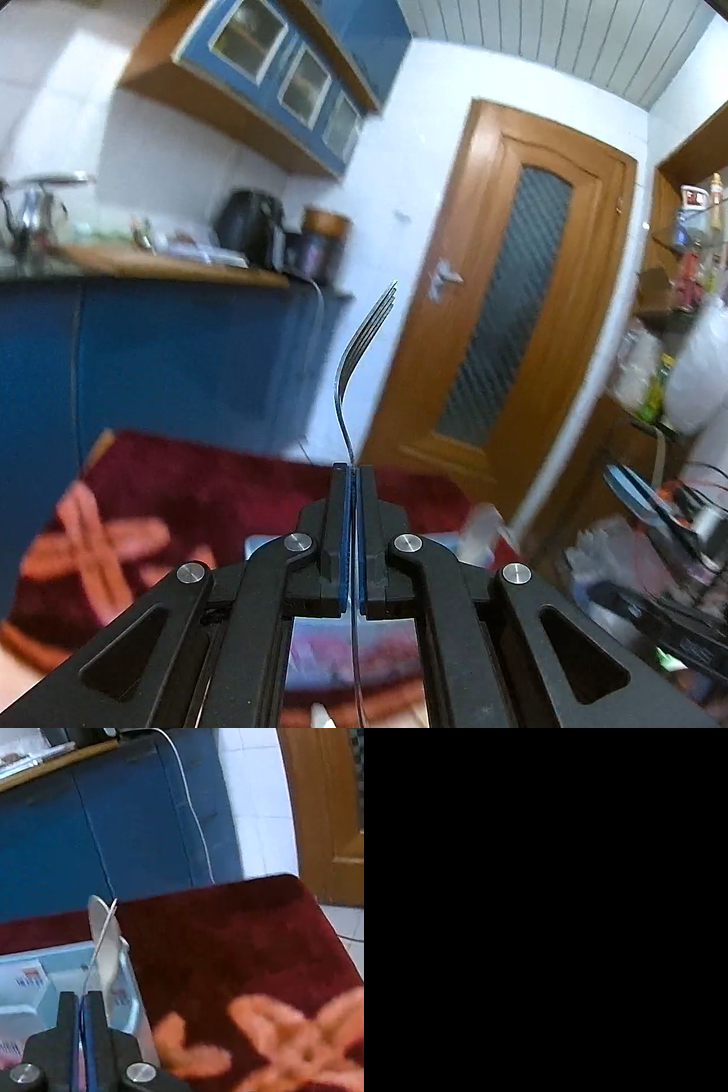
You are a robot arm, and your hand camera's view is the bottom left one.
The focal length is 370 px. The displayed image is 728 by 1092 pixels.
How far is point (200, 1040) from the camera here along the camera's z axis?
0.948ft

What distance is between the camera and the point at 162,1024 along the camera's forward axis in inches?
12.15

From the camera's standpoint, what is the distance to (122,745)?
99.0 cm

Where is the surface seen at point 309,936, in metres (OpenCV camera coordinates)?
(0.139, 0.027, 0.374)

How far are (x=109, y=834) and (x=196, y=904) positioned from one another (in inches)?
25.56

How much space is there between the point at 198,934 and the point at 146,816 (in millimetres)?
823

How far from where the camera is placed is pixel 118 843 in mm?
1084

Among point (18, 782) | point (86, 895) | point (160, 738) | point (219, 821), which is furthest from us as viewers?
point (219, 821)

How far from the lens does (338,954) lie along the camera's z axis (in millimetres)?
338

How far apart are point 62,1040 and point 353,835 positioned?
4.568 ft

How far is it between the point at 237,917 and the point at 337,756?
101.6 centimetres

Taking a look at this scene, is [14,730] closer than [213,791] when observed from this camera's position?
Yes

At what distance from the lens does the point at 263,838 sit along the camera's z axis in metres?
1.587

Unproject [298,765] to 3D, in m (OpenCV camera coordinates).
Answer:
(0.455, -0.508, 1.220)

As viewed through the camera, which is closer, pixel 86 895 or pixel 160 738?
pixel 86 895

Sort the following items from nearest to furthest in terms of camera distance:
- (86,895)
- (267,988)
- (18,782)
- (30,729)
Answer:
(267,988) → (18,782) → (86,895) → (30,729)

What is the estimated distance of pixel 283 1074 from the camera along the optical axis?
0.258m

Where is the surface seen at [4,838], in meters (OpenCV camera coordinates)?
(-0.417, -0.175, 0.785)

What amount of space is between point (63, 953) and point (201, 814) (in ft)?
4.079

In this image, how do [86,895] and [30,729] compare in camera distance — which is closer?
[86,895]

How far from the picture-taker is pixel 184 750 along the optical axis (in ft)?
4.186

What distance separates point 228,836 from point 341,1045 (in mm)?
1406

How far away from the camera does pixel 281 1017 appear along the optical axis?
0.950ft
